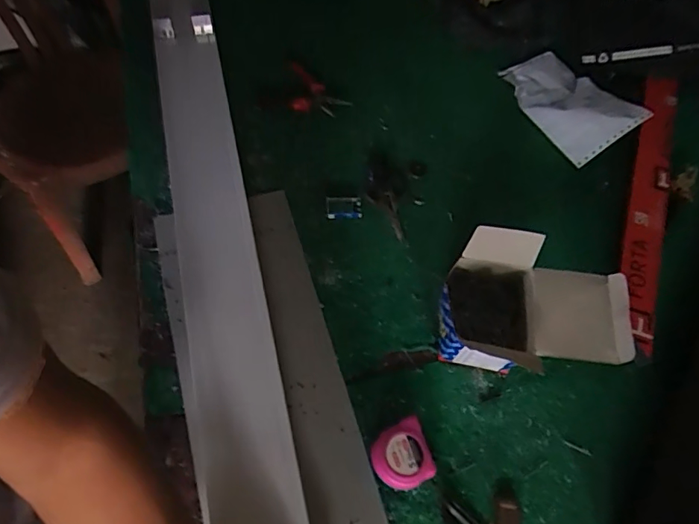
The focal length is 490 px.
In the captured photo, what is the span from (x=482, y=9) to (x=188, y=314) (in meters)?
0.794

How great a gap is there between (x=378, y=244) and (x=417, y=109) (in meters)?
0.267

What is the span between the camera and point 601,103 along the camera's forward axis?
32.70 inches

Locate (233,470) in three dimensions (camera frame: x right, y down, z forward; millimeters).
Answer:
(-134, 240, 553)

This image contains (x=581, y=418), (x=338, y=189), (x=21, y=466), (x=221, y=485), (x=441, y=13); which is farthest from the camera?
(x=441, y=13)

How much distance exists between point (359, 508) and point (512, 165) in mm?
581

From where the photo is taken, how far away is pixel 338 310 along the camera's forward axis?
66.9 centimetres

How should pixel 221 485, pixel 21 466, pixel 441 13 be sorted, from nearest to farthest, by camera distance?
pixel 21 466 < pixel 221 485 < pixel 441 13

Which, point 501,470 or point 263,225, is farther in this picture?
point 263,225

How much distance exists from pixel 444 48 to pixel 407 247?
0.478m

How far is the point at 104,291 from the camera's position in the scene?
4.338 feet

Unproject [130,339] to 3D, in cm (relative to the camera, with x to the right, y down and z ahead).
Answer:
(-62.6, 22.1, 137.1)

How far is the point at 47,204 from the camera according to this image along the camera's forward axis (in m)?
1.100

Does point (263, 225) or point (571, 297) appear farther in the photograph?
point (263, 225)

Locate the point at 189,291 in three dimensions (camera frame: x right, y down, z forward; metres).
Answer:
(-0.217, 0.040, 0.652)

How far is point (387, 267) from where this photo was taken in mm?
701

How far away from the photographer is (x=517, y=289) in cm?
64.7

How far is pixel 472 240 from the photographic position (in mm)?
610

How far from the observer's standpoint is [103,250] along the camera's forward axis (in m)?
1.263

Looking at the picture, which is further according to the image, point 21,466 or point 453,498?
point 453,498

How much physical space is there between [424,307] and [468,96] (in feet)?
1.357

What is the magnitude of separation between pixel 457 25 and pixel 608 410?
0.743m

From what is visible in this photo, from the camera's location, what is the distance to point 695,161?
2.657 ft
